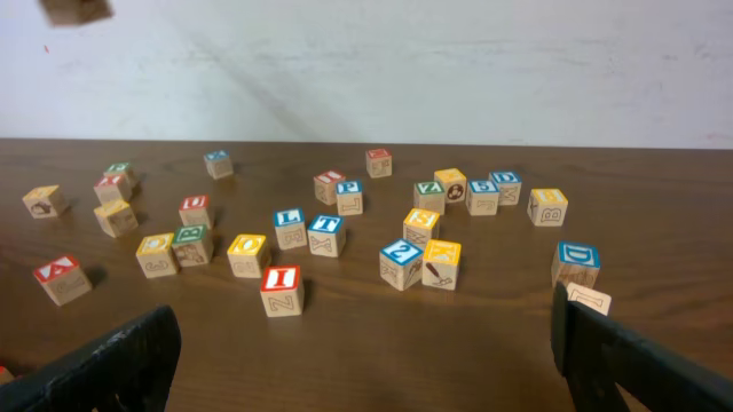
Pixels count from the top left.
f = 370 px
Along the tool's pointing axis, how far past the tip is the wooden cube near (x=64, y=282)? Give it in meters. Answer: 0.20 meters.
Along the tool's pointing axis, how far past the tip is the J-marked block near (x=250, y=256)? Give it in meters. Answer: 0.22 meters.
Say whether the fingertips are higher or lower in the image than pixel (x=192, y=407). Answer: Higher.
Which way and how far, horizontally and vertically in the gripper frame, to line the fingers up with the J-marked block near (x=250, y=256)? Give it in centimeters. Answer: Left by 11 centimeters, down by 11 centimeters.
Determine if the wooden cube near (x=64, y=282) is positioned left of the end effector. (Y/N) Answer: Y.
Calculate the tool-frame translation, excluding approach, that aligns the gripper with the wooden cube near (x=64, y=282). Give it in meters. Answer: Left by 0.27 meters, down by 0.13 meters.
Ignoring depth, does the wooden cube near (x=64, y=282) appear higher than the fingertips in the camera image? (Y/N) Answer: Y.
